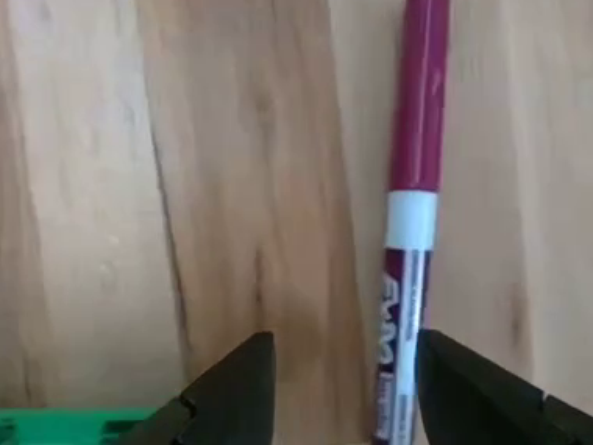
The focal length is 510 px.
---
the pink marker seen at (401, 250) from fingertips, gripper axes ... 1 cm to the right / 2 cm up / 1 cm forward
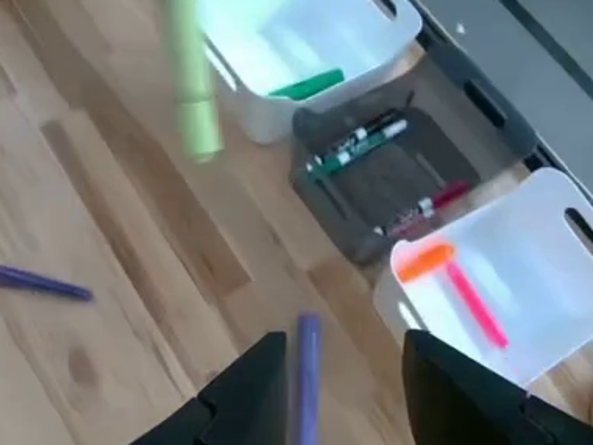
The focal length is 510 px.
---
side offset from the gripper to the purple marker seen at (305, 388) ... 1 cm to the left
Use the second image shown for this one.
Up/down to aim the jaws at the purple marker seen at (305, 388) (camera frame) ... Down
